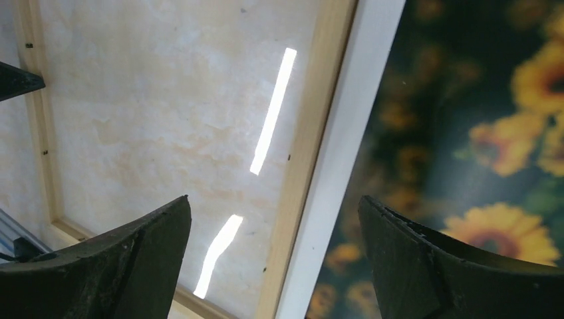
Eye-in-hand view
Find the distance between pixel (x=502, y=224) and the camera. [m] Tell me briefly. Its depth is about 0.167 meters.
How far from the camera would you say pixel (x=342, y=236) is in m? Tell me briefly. I'd estimate 0.215 meters.
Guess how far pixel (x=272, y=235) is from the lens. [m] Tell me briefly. Its depth is about 0.243 meters.
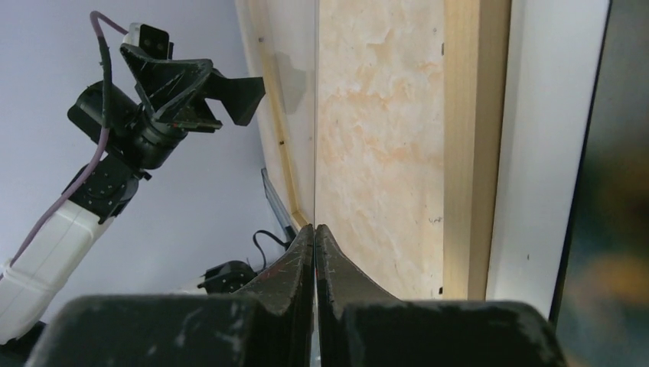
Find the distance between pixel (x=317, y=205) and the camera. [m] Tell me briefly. Its depth is about 0.371 meters.
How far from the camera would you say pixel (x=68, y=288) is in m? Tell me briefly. I'd estimate 0.703 meters.
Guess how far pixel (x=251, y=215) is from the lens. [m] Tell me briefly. Its depth is about 0.797 meters.
